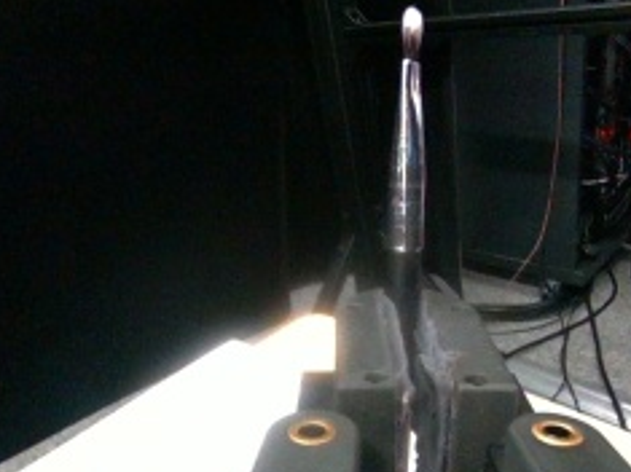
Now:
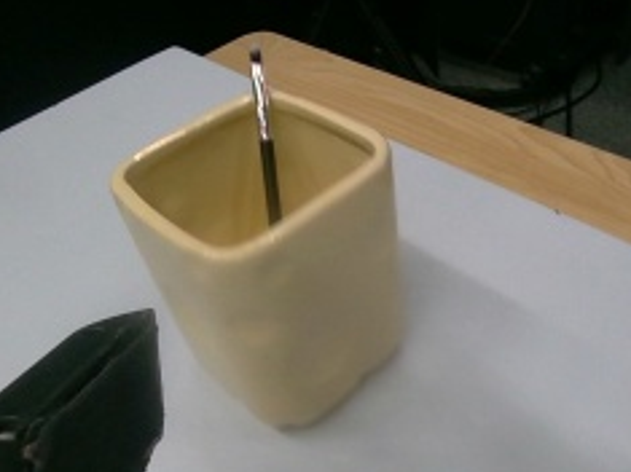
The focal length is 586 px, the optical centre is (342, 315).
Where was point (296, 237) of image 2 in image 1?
out of view
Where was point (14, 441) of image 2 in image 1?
on the gripper
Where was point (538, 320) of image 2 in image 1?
out of view
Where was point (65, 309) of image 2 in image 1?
out of view
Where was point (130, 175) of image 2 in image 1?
out of view
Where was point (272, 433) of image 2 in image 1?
out of view
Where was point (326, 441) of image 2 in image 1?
out of view
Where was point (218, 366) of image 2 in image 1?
out of view
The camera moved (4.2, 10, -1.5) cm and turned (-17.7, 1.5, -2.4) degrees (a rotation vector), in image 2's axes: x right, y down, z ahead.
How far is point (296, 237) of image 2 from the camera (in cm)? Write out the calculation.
Match in image 1: out of view, so can't triangulate
Depth: about 18.4 cm
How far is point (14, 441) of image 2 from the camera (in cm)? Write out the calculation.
Match in image 1: it moves with the camera, so can't triangulate
Depth: about 6.0 cm
